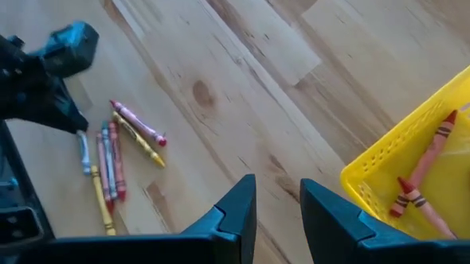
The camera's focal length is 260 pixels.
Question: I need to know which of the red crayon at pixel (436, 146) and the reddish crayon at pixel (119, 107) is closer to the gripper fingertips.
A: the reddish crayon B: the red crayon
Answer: B

